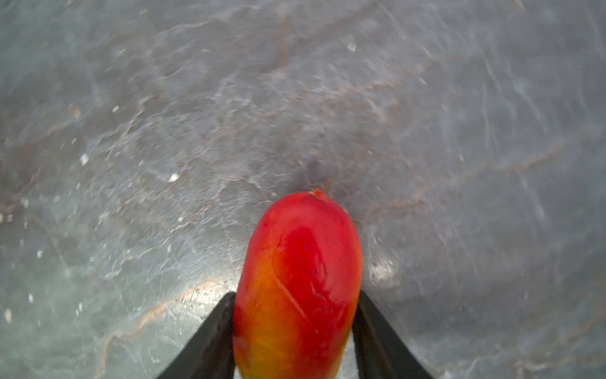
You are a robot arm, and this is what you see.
nearer item, the grey table near (156, 128) vs the red-yellow mango near (300, 244):
red-yellow mango
estimated depth of the point at (530, 337) (inches):
4.4
the red-yellow mango near (300, 244) → the grey table near (156, 128) length (inches):
3.9
the point at (195, 289) distance from lens (inches):
4.8
